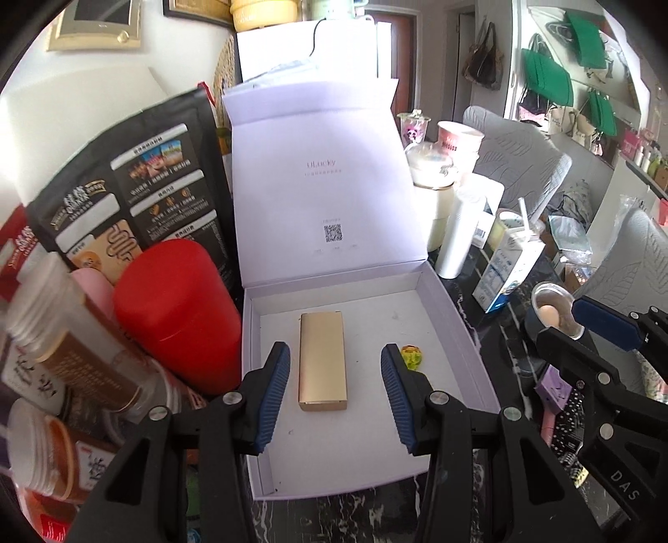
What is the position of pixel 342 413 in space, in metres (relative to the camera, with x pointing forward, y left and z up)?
(0.238, -0.010, -0.133)

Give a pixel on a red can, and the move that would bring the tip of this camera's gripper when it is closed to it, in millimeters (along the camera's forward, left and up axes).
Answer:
[175, 309], offset (30, 113, 15)

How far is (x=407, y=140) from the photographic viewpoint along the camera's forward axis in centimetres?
61.6

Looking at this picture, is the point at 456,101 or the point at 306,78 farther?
the point at 456,101

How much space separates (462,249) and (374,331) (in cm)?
16.5

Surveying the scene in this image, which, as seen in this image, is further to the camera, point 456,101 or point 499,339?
point 456,101

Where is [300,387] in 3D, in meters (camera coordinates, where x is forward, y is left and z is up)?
(0.221, 0.030, -0.097)

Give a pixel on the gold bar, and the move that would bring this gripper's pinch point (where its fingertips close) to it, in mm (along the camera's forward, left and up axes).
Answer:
(322, 359), offset (108, 9, -39)

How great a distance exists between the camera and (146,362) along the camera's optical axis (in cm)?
14.8

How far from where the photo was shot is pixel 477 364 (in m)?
0.212

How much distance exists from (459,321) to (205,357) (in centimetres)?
24.9

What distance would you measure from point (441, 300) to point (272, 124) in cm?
30.9

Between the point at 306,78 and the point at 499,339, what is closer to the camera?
the point at 499,339

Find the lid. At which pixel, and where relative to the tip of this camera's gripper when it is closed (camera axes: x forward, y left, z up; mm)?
(322, 188), offset (159, 12, 146)

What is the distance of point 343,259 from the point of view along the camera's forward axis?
291mm

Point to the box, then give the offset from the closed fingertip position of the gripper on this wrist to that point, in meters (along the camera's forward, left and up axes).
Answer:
(464, 334), offset (0.105, -0.135, -0.019)

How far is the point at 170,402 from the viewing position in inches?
5.76

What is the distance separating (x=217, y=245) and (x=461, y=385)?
317mm

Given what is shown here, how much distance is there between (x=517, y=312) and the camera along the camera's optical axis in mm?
307

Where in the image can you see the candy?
(411, 357)

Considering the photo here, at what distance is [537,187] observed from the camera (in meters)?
0.413

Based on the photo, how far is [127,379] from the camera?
11.9 centimetres
